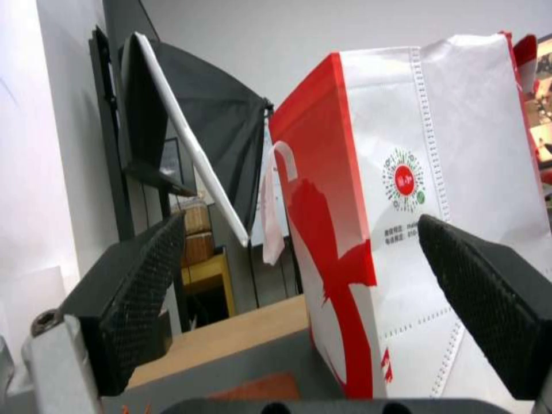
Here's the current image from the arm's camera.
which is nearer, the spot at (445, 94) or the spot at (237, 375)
the spot at (445, 94)
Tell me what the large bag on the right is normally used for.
It is normally used for carrying items such as food or shopping.
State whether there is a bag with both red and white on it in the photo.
Yes, there is.
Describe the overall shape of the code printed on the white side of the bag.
Round, like a circle.
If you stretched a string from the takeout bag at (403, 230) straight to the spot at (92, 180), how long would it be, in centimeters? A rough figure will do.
roughly 112 centimetres
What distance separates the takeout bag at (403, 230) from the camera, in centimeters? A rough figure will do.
roughly 29 centimetres
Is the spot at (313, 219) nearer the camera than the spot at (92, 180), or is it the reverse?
the spot at (313, 219)
